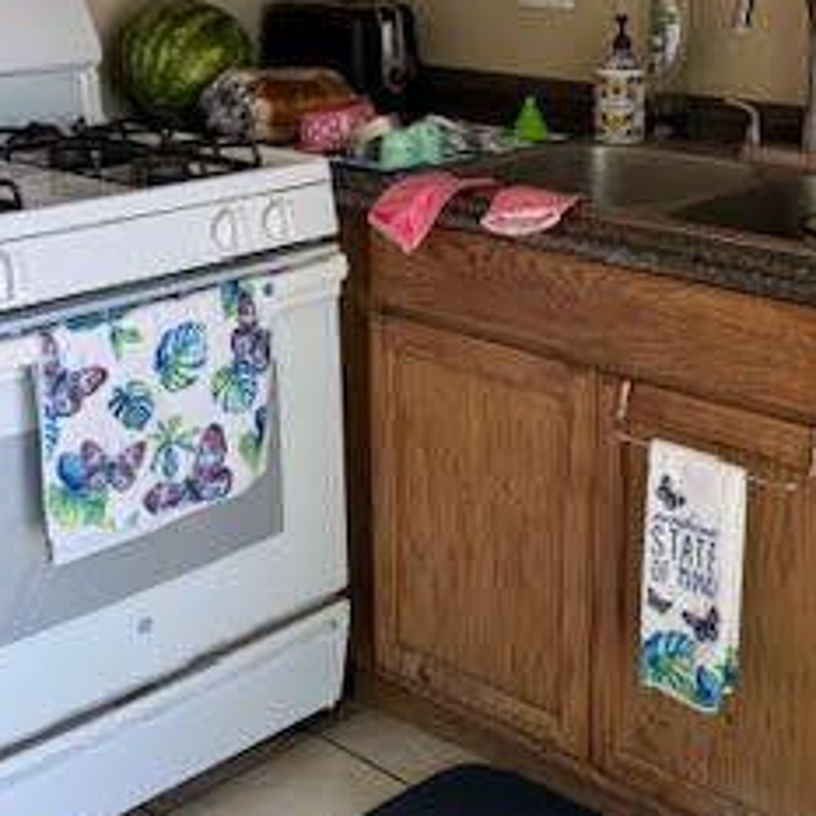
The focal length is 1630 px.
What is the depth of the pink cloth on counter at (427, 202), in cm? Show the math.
Edges: (402, 252), (494, 179)
Physical size ~ 16.0 cm
Size in pixels = sqrt((494 - 402)**2 + (252 - 179)**2) = 117 px
Depth = focal length * physical size / size in pixels = 1630 * 16.0 / 117 = 222.9 cm
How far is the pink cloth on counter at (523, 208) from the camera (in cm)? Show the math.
Edges: (489, 196), (572, 210)
Physical size ~ 10.9 cm
Size in pixels = sqrt((572 - 489)**2 + (210 - 196)**2) = 84 px
Depth = focal length * physical size / size in pixels = 1630 * 10.9 / 84 = 211.5 cm
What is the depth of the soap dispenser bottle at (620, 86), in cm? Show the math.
Edges: (621, 11), (621, 144)
Physical size ~ 21.0 cm
Size in pixels = 144 - 11 = 133 px
Depth = focal length * physical size / size in pixels = 1630 * 21.0 / 133 = 257.4 cm
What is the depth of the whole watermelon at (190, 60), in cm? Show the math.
Edges: (109, 60), (252, 60)
Physical size ~ 24.2 cm
Size in pixels = 252 - 109 = 143 px
Depth = focal length * physical size / size in pixels = 1630 * 24.2 / 143 = 275.8 cm
